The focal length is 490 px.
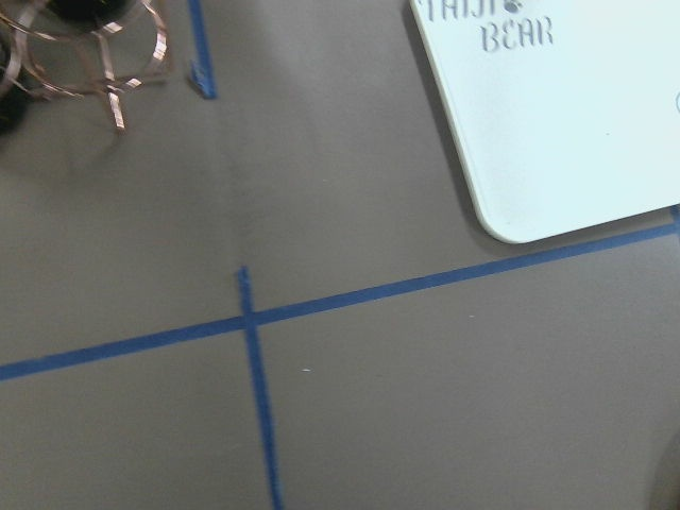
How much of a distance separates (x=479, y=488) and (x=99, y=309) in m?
0.30

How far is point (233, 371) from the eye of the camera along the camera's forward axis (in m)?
0.34

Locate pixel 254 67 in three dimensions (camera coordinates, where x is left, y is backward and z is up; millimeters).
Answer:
(69, -398, 153)

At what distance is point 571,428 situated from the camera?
0.39 m

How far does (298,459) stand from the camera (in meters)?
0.34

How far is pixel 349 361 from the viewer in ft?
1.19

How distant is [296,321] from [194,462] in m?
0.11

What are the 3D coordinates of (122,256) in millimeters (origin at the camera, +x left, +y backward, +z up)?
(151, -343, 1)

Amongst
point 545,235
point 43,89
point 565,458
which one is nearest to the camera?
point 43,89

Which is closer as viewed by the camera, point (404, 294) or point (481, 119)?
point (404, 294)

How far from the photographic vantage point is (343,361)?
361 millimetres

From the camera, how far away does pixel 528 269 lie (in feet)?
1.35

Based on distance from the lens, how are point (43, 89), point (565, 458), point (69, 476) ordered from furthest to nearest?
point (565, 458), point (43, 89), point (69, 476)

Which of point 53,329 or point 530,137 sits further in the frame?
point 530,137

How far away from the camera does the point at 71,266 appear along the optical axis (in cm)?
33.4

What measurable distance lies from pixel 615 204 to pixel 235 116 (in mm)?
340

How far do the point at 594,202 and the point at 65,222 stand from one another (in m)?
0.43

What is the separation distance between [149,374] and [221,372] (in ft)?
0.15

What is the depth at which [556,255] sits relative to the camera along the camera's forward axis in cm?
42.1

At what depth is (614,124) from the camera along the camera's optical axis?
46.6cm

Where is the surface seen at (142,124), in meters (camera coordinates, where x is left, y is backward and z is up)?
(0.146, -0.366, 0.099)

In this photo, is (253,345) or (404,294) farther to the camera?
(404,294)

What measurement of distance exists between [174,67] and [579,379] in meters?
0.41
